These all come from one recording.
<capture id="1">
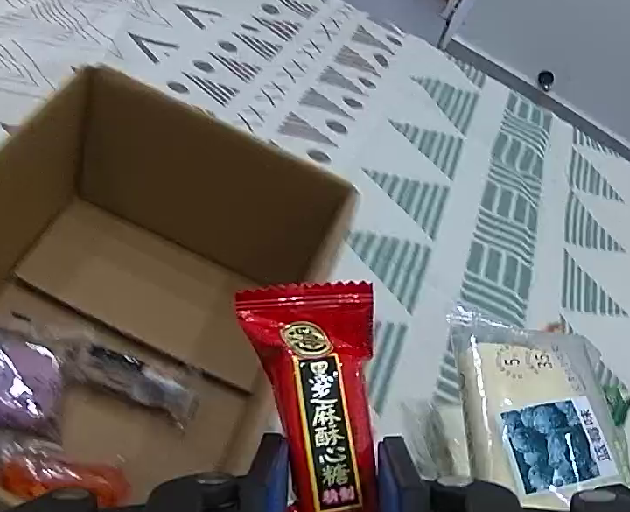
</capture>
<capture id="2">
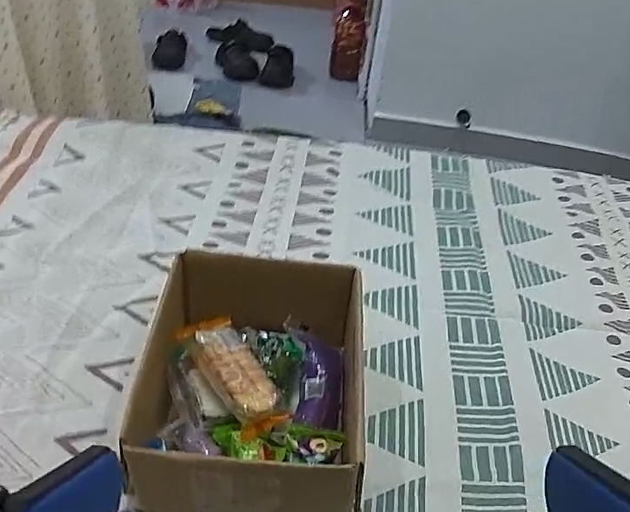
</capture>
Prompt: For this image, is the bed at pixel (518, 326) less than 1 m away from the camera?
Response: yes

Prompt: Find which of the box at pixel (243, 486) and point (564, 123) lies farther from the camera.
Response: point (564, 123)

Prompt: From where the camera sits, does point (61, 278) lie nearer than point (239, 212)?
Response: yes

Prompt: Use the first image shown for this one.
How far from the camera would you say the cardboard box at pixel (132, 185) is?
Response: 0.337 m

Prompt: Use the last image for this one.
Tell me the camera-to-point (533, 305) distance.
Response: 0.659 m

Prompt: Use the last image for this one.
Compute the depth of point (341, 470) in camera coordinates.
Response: 0.370 m

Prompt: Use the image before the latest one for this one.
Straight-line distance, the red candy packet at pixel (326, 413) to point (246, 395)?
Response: 0.182 m

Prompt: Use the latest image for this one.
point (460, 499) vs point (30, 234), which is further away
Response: point (30, 234)

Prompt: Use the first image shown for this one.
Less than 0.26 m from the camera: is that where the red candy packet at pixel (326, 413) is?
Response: yes

